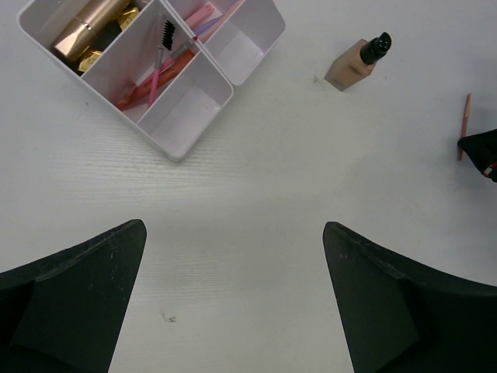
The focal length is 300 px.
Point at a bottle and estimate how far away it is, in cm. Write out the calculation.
Position in the image: (356, 64)
Edges: (350, 48), (370, 73)
Size in the image = √((370 - 350)² + (73 - 48)²) = 32 px
True size ≈ 3.9 cm
Distance from the camera = focal length · true size / size in the image = 300 · 3.9 / 32 = 36.6 cm
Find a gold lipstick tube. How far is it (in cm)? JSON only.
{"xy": [78, 35], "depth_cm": 25.3}
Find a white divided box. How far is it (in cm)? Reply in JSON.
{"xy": [189, 102], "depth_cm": 36.2}
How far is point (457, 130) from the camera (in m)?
0.460
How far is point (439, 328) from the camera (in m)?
0.061
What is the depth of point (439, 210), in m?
0.451
